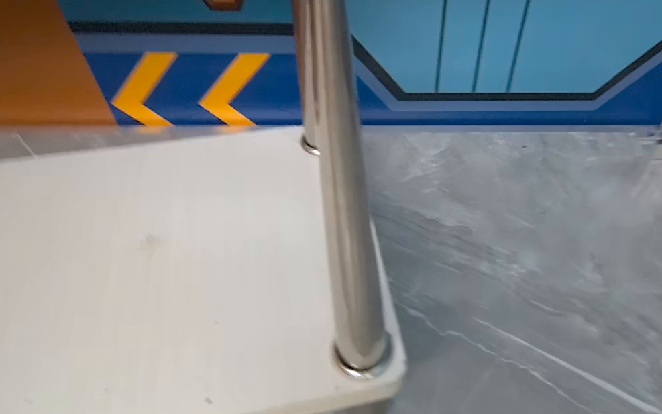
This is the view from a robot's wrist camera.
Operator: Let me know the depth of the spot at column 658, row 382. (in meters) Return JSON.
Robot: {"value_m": 0.254}
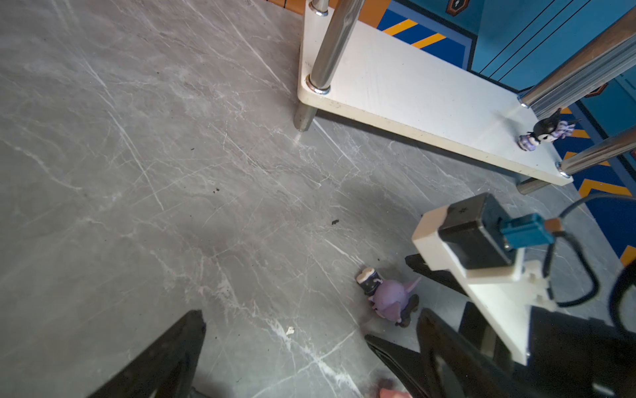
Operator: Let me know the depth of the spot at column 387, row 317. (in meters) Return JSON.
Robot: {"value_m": 0.218}
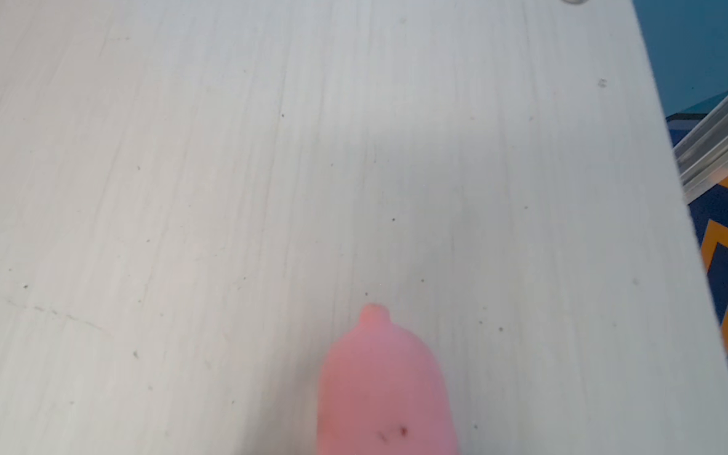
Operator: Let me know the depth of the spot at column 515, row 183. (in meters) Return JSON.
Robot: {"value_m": 0.132}
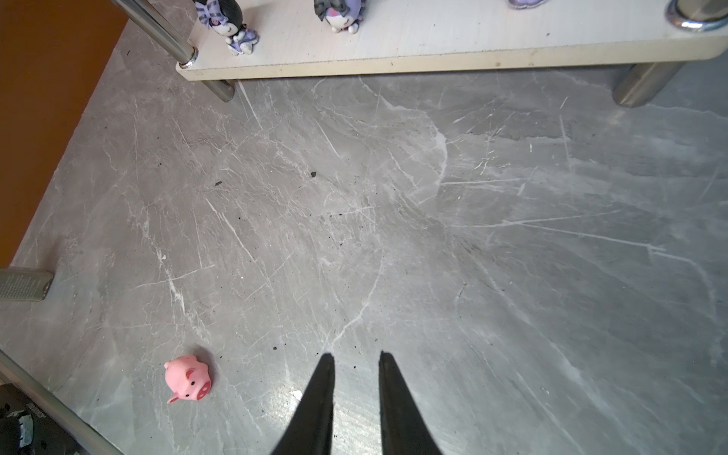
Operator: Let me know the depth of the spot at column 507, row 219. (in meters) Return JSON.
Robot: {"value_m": 0.213}
